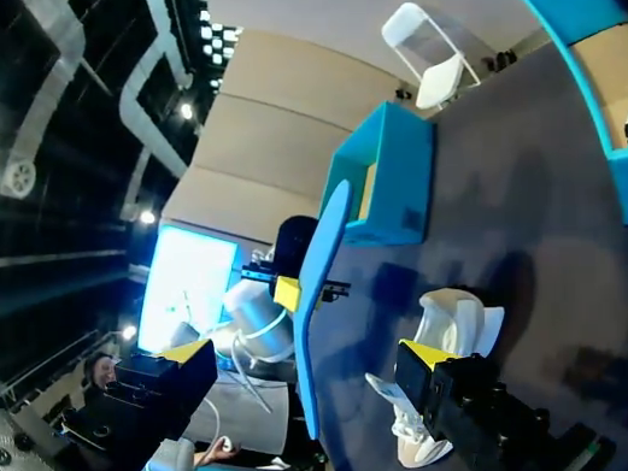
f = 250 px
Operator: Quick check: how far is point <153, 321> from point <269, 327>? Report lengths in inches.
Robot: 67.0 inches
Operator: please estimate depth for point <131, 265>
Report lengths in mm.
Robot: It's about 4679 millimeters away.
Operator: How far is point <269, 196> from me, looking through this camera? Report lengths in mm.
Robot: The camera is 2312 millimeters from point <269, 196>.
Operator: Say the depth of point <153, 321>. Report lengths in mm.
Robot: Somewhere near 1605 millimeters.
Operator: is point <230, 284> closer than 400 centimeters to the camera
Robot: yes
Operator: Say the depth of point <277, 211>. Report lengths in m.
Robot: Roughly 2.257 meters.
